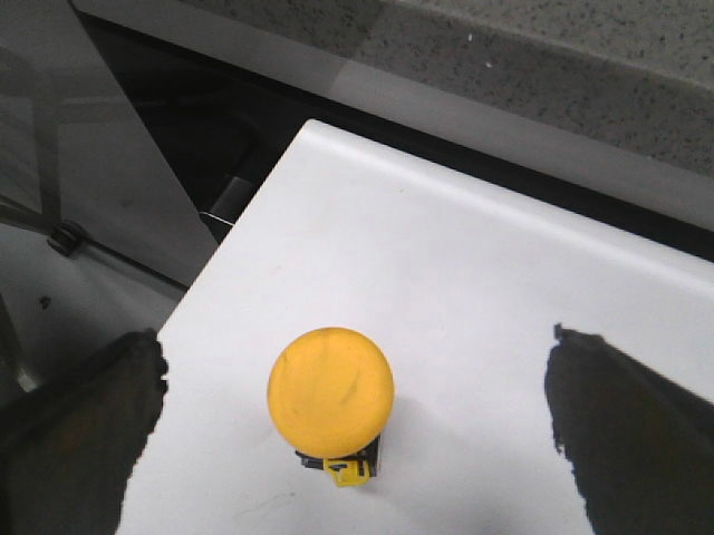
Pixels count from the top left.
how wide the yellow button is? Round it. 0.04 m.
